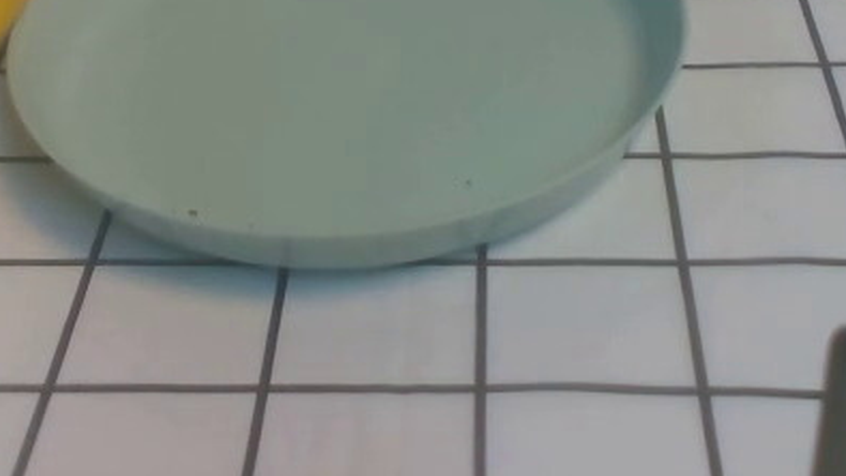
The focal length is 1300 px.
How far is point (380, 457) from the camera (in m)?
0.285
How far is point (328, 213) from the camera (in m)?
0.340
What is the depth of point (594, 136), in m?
0.356
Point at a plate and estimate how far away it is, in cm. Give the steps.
Position in the image: (333, 58)
Edge pixels: (9, 60), (680, 60)
Span in pixels = 680 - 9 = 671 px
Physical span ≈ 18.8 cm
Distance = focal length * physical span / span in pixels = 1300 * 18.8 / 671 = 36.4 cm
